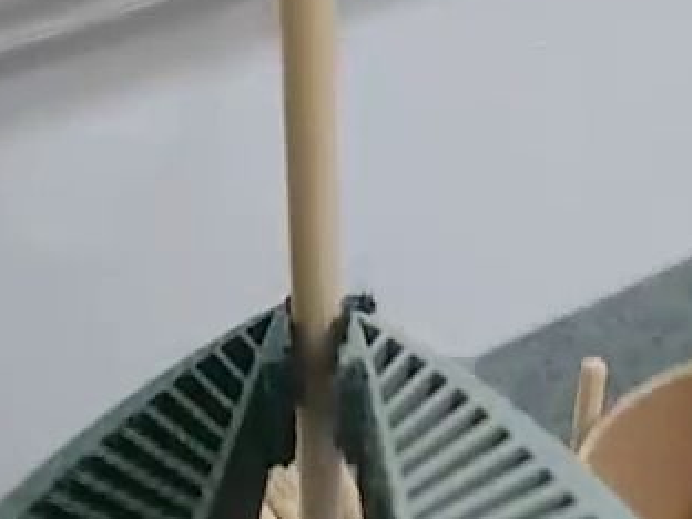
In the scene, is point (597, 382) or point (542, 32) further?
point (542, 32)

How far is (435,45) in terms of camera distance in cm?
43.0

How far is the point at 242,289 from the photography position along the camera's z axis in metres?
0.447

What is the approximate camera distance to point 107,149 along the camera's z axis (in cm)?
39.3

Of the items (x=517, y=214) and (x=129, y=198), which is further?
(x=517, y=214)

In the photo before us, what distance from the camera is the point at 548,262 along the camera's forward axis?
0.511 meters

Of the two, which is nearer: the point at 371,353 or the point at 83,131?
the point at 371,353

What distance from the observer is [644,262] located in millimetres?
539

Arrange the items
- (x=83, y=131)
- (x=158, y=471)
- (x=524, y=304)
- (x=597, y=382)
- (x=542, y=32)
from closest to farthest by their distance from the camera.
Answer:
(x=158, y=471) → (x=597, y=382) → (x=83, y=131) → (x=542, y=32) → (x=524, y=304)

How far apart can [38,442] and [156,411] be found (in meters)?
0.352

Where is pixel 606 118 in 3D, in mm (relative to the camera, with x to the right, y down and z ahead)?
(127, -69, 485)

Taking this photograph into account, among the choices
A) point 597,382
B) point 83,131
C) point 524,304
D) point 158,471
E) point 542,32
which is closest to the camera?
point 158,471

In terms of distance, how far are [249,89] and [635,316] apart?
0.254m

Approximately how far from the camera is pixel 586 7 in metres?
0.452

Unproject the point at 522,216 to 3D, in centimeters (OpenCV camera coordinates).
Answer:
(8.6, -2.1, 49.1)

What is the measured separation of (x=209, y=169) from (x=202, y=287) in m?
0.055

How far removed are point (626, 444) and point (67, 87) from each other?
24.9 cm

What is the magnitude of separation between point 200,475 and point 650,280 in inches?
19.00

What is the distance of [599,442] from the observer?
21.8cm

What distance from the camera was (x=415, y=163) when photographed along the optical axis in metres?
0.452

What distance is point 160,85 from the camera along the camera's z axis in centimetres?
39.0

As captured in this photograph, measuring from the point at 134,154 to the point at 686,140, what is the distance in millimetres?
284

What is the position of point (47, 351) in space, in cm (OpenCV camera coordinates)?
(-12.4, 3.8, 42.0)
